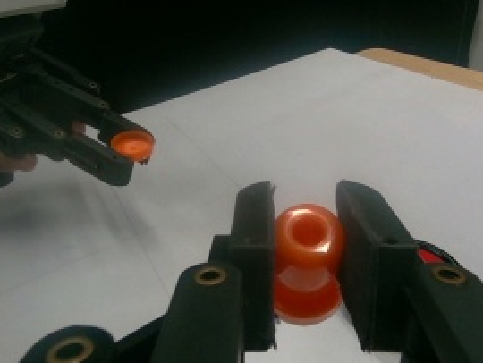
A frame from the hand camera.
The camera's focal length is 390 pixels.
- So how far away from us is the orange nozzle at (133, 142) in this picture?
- 0.260 m, roughly.
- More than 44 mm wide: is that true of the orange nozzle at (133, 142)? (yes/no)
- No.
